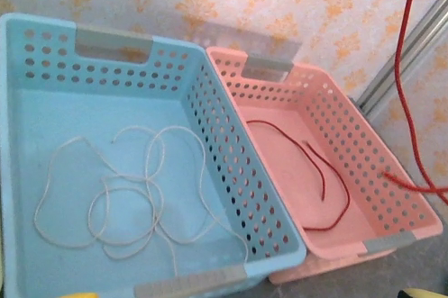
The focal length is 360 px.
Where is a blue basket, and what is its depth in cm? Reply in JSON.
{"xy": [71, 82], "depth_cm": 39.5}
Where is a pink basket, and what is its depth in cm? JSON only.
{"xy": [386, 218], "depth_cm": 45.8}
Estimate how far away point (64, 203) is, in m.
0.32
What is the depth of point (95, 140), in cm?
37.6
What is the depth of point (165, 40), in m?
0.41
